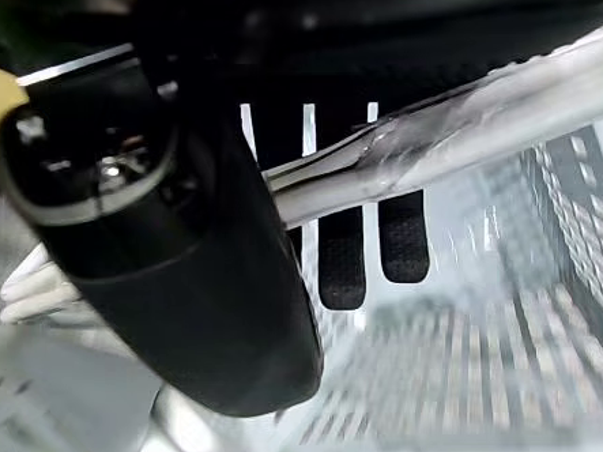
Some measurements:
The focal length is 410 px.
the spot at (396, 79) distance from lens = 6.7 cm
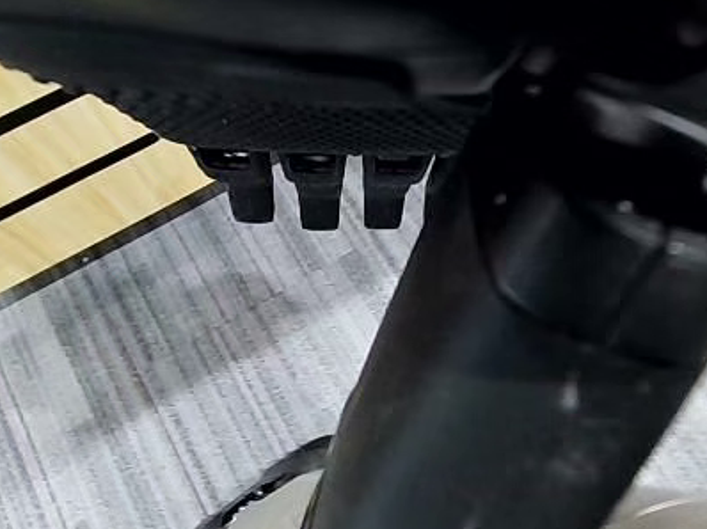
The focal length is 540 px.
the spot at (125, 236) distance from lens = 71.5 cm
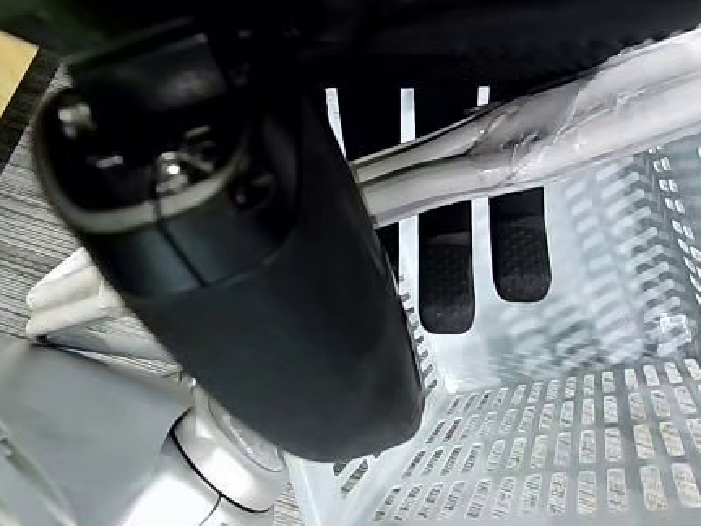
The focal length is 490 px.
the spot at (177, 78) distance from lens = 5.5 cm
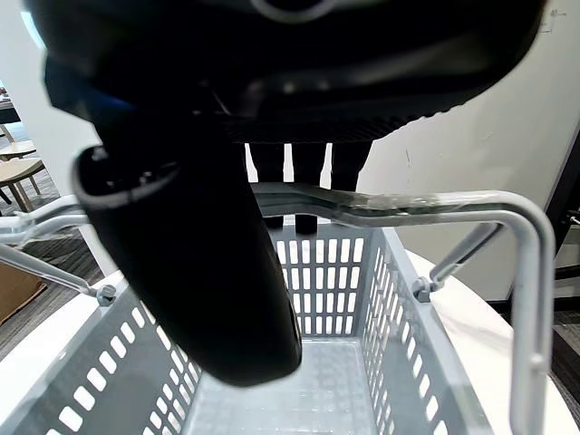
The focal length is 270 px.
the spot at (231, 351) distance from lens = 8.1 cm
